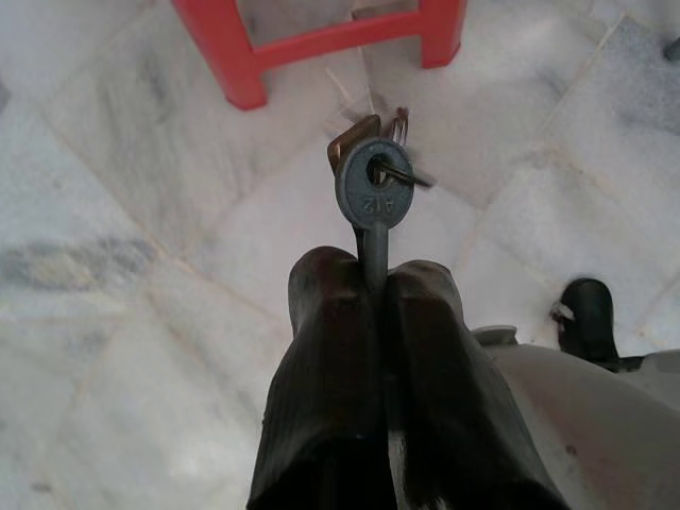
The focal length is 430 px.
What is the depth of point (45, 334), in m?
0.685
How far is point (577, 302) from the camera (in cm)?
59.7
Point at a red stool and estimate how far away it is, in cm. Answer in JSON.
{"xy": [214, 23], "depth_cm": 42.5}
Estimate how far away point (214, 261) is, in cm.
65.2
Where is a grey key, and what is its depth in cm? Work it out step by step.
Pixel: (374, 199)
Edge pixels: (374, 138), (374, 303)
Size in the image = 303 − 138 = 165 px
Real size ≈ 3.2 cm
Depth = focal length × real size / size in the image = 430 × 3.2 / 165 = 8.3 cm
